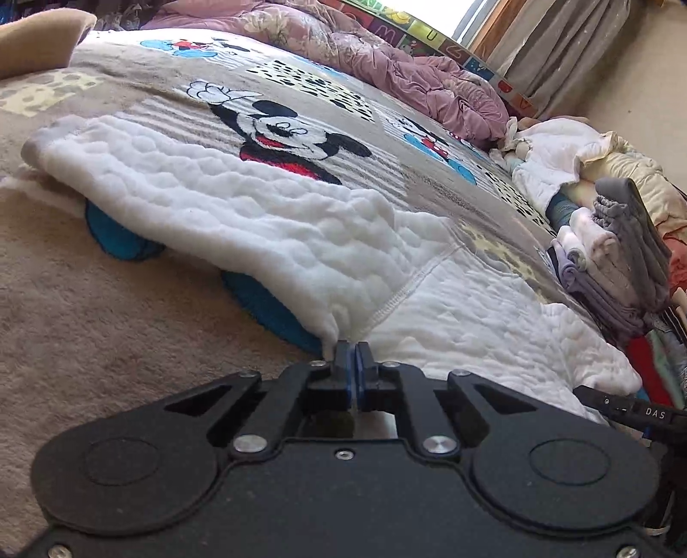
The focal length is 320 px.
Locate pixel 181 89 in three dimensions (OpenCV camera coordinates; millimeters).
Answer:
(-189, -216, 289)

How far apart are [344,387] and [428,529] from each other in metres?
0.059

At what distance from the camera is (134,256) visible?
4.80 inches

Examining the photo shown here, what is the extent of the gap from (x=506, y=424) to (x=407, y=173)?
14.23 inches

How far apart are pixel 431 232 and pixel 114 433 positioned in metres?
0.239

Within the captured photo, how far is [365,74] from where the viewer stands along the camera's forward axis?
1055 millimetres

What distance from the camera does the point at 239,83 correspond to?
1.281 ft

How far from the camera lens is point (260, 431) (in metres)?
0.063

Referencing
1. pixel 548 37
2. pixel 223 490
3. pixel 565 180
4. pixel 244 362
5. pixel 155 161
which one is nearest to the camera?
pixel 223 490

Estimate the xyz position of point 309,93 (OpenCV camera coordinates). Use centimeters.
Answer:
(-6.6, -33.9, 52.3)

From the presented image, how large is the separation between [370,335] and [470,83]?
58.54 inches

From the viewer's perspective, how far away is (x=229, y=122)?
0.893ft

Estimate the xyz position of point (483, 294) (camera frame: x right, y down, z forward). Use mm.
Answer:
(105, 14, 228)

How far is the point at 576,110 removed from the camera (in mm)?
1366

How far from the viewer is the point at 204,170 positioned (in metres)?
0.168

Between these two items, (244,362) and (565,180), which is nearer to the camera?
(244,362)

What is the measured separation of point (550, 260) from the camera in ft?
1.696

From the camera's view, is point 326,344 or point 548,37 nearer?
point 326,344

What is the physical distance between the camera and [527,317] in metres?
0.244

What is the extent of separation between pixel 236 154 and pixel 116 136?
4.14 inches

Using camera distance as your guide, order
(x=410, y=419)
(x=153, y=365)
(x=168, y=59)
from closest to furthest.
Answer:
(x=410, y=419), (x=153, y=365), (x=168, y=59)

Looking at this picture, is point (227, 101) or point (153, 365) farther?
point (227, 101)
